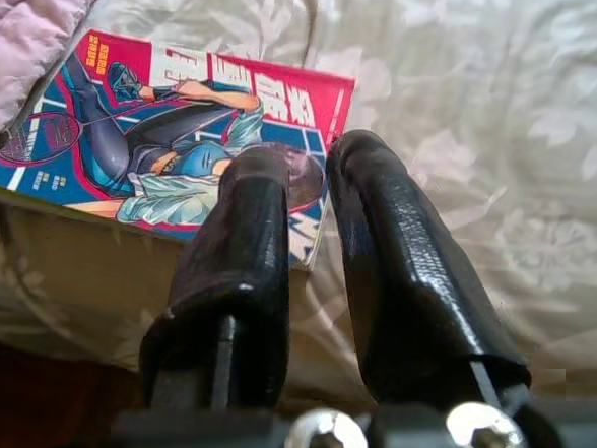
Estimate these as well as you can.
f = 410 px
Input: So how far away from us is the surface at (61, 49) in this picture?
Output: ~29.8 centimetres.
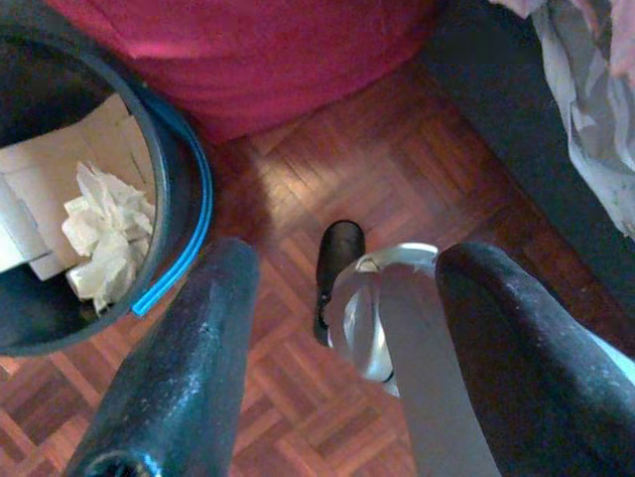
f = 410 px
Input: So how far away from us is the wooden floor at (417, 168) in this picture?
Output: ~62.0 centimetres.
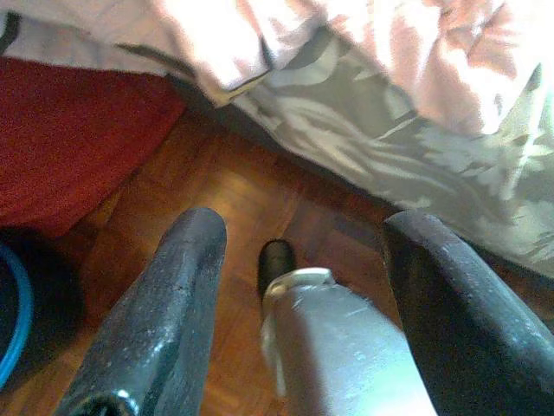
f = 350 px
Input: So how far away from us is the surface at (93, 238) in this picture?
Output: ~65.2 centimetres.
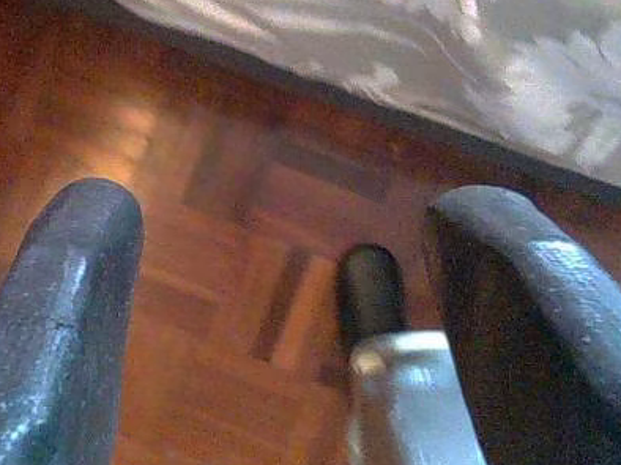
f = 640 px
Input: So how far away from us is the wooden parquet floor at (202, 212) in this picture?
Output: ~68.1 centimetres.
